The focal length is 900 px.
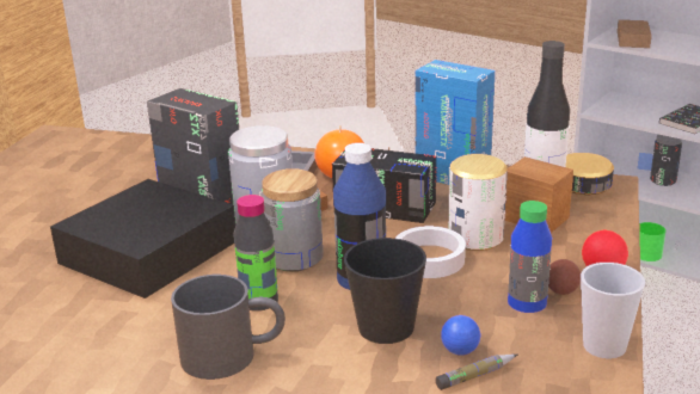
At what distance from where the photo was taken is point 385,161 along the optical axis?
125.0cm

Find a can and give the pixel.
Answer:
[478, 199]

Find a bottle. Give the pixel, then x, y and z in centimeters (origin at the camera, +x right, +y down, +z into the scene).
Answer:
(357, 205), at (0.9, 1.0, 104.0)

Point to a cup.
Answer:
(609, 309)

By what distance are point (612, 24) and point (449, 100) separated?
1617mm

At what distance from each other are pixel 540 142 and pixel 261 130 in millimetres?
386

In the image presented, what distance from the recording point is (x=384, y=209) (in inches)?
41.85

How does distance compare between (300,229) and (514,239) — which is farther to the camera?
(300,229)

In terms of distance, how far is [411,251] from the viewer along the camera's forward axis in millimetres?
1008

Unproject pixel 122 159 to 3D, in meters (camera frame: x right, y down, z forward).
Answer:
(-0.365, -0.060, 1.472)

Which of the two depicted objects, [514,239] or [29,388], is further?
[514,239]

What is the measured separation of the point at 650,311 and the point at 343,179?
174.9cm

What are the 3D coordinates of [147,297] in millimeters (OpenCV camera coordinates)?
(-243, 121, 1096)

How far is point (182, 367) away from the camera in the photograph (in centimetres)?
96.7

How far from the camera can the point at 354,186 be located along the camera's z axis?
1.038 m

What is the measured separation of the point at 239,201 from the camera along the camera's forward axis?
1.022 meters

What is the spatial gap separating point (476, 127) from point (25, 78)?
127.4 cm

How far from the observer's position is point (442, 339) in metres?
0.961

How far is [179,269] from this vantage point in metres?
1.132

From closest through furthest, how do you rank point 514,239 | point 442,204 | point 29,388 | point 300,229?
point 29,388 → point 514,239 → point 300,229 → point 442,204
